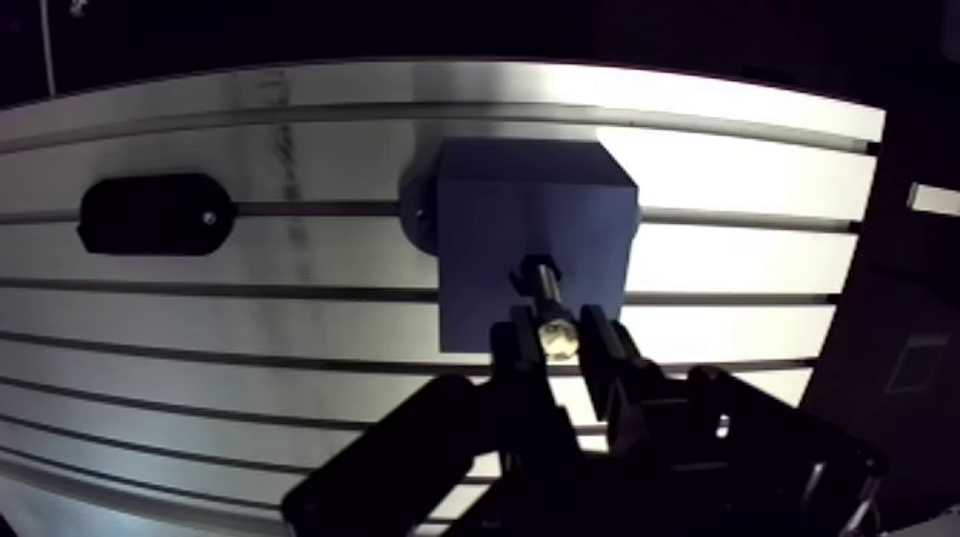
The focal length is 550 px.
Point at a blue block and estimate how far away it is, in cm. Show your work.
Position in the image: (535, 194)
Opposite edges: (439, 245), (630, 245)
Size in pixels = 630 - 439 = 191 px
Actual size ~ 7.3 cm
Distance from the camera = focal length * actual size / size in pixels = 550 * 7.3 / 191 = 21.0 cm
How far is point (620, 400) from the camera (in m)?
0.13
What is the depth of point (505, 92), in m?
0.24
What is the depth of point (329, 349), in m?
0.32
